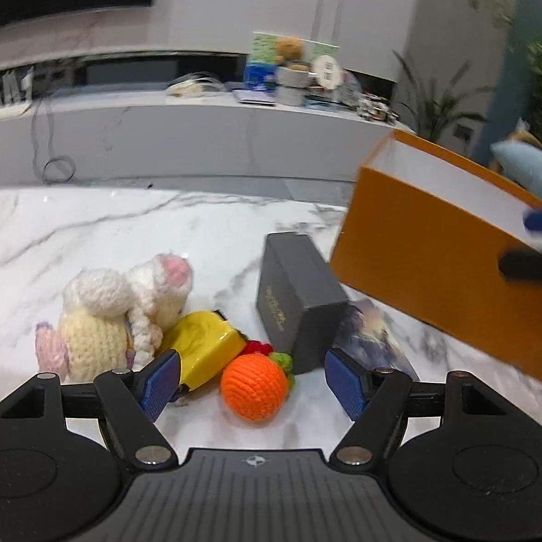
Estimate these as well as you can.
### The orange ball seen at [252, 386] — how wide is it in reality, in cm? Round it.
About 4 cm

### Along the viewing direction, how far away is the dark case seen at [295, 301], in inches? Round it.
About 8 in

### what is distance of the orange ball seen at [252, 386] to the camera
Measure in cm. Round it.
About 19 cm

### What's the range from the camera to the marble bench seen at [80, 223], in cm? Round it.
About 35 cm

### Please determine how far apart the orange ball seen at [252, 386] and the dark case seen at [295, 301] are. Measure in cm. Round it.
About 6 cm

